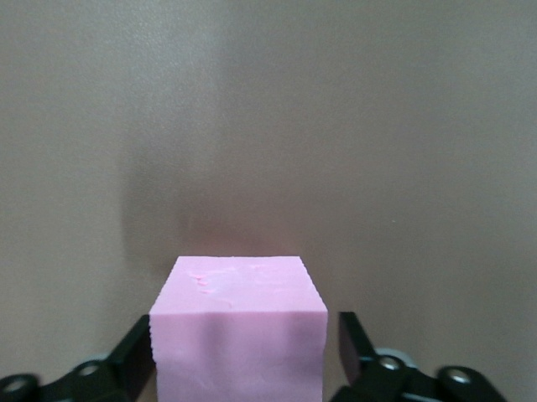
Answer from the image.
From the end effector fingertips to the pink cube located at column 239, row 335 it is 5.1 centimetres.
